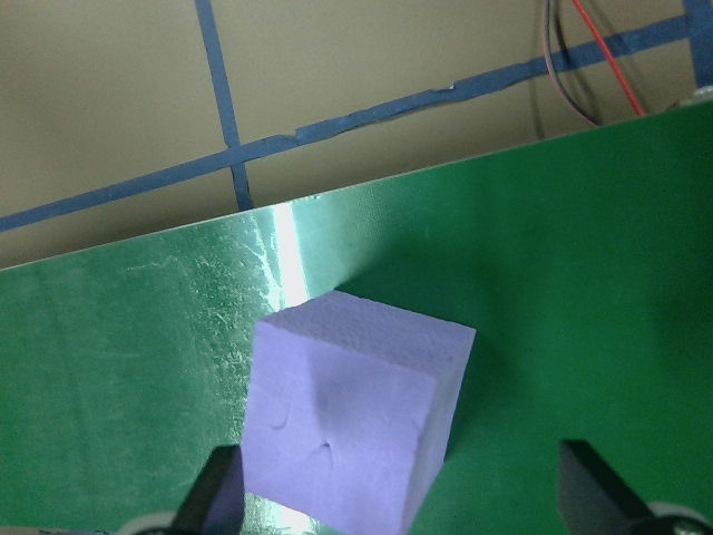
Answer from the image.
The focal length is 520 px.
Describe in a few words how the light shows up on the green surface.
A bright streak of glare
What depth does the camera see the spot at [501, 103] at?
247 millimeters
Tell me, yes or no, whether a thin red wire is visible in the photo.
Yes, a thin red wire is visible near the top right.
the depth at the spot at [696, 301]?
168 millimeters
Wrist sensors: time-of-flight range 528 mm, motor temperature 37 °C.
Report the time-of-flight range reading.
The time-of-flight range reading is 528 mm.
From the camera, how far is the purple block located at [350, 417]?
157 millimeters
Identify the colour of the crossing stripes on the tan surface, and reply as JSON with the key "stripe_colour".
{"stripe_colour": "blue"}
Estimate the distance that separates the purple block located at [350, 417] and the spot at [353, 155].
158 millimeters
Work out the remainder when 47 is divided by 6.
The remainder is 5.
